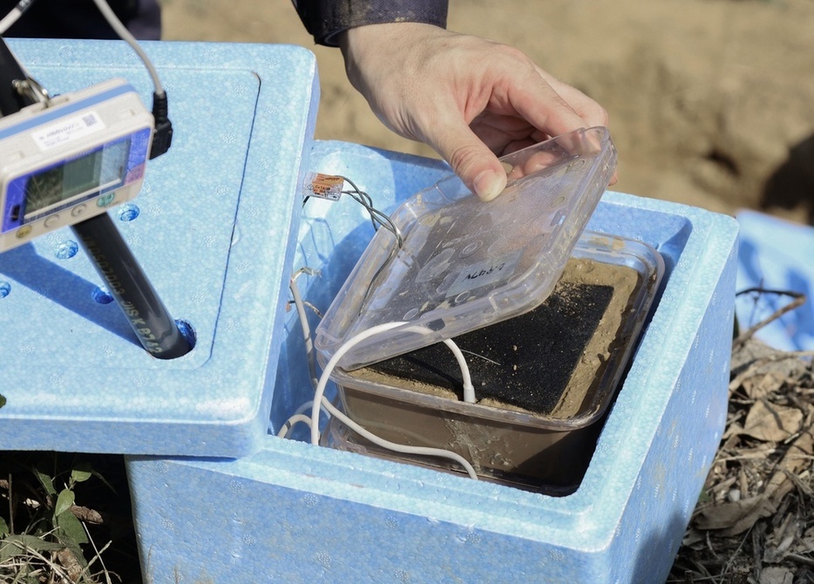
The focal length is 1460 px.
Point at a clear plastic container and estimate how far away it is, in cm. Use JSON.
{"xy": [506, 405], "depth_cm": 69.6}
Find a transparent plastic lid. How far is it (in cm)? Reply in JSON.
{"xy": [470, 253], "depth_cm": 72.9}
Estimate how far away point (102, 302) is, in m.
0.666
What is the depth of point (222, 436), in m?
0.632
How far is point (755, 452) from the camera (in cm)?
87.4
